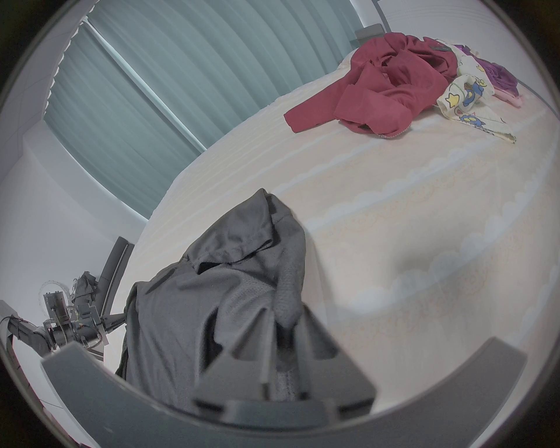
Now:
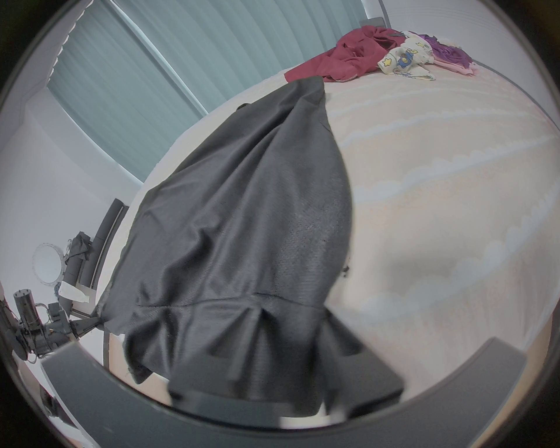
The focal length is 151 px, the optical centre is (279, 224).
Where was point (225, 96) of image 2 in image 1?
[221, 129]
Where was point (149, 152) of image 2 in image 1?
[150, 190]
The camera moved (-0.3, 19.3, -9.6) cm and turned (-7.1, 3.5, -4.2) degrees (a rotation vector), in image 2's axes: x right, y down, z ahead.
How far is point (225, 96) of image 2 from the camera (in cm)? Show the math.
Match in image 1: (221, 129)
Lens distortion: too large to triangulate
Estimated depth ≈ 113.2 cm
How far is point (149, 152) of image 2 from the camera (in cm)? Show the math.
Match in image 1: (150, 190)
Lens distortion: too large to triangulate
Estimated depth ≈ 146.9 cm
